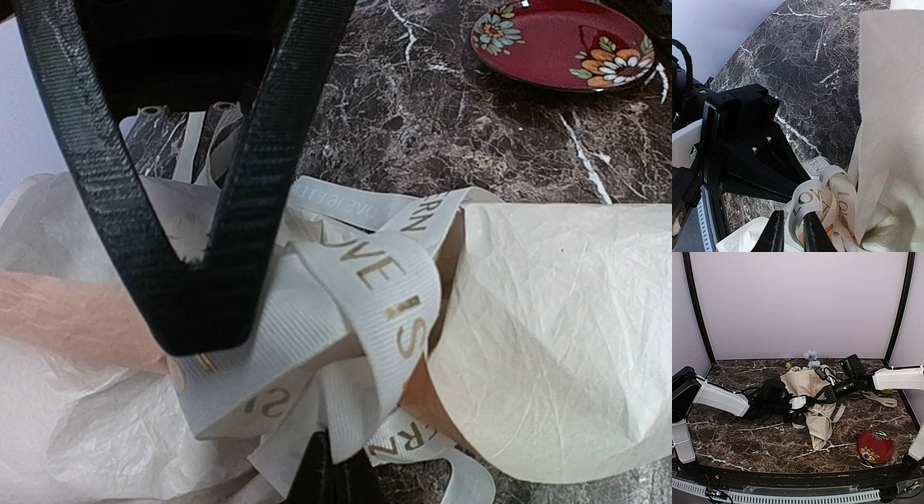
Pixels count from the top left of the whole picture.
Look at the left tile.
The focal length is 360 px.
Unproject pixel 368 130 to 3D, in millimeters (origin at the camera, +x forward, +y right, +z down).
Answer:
(268, 33, -96)

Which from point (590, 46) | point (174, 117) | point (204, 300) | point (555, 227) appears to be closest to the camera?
point (204, 300)

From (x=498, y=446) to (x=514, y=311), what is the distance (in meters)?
0.033

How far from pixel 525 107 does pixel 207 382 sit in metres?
0.255

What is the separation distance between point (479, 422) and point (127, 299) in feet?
0.315

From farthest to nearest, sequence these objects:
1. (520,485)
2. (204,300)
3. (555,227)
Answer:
(520,485) → (555,227) → (204,300)

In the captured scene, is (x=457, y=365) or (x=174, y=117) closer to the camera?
(x=457, y=365)

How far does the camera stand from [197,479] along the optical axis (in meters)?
0.125

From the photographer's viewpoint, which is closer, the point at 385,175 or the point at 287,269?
the point at 287,269

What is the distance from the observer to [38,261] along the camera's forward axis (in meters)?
0.121

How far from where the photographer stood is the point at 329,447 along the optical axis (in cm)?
8.1

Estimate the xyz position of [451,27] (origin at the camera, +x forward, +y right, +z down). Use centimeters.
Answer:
(30.0, 12.5, -22.7)

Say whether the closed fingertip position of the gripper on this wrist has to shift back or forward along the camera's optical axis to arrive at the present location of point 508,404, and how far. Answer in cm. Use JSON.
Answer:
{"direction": "back", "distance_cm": 1.9}

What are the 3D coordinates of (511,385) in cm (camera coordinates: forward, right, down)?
(7.5, 4.4, 3.2)

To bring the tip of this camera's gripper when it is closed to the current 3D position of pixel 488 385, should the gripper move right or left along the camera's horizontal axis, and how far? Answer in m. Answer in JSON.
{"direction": "right", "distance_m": 0.038}

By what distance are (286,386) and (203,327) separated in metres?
0.027

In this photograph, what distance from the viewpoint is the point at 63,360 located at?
0.117 m

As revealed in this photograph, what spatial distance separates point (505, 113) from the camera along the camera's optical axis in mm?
220

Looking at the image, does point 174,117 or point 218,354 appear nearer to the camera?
point 218,354

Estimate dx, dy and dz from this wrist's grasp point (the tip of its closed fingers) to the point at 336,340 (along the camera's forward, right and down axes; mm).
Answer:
(-21, -1, -37)

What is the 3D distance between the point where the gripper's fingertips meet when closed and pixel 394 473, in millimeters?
78

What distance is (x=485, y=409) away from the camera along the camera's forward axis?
0.248 feet

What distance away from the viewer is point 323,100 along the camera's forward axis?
0.318 meters

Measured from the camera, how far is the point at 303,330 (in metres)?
0.071

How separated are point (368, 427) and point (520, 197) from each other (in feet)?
0.539

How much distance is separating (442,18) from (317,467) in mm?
406

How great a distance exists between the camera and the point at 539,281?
7.8 centimetres
